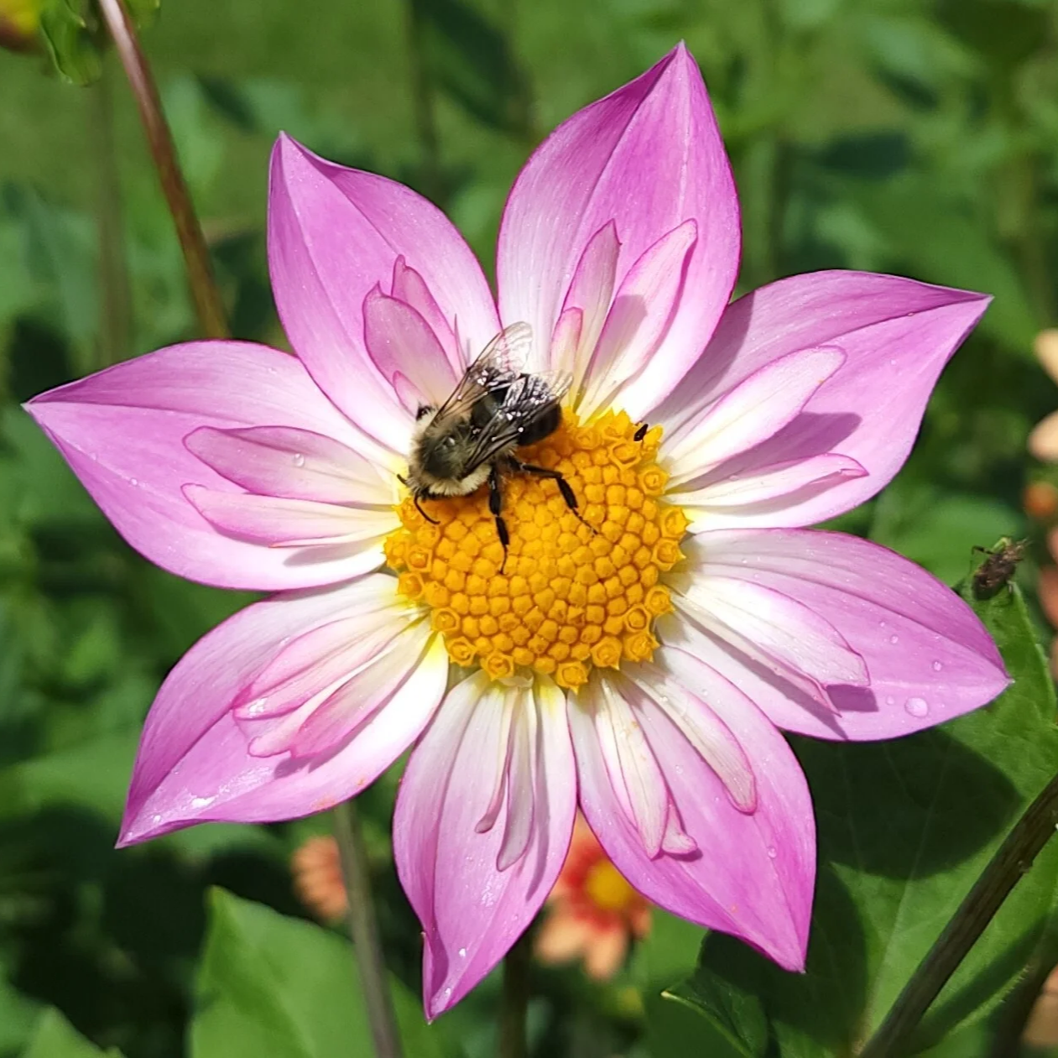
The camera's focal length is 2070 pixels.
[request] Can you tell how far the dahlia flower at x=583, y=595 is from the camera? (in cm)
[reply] 15.9 centimeters or so.
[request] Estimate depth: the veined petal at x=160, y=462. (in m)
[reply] I'd estimate 0.160 meters.
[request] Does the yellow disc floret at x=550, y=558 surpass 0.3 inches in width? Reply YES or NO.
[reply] YES.
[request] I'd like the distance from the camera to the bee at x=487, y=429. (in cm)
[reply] 16.4 centimeters, roughly.
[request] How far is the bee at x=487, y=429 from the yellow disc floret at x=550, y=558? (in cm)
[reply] Roughly 1.2 centimeters in a straight line.
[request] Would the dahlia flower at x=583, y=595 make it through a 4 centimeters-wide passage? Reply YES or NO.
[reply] NO.
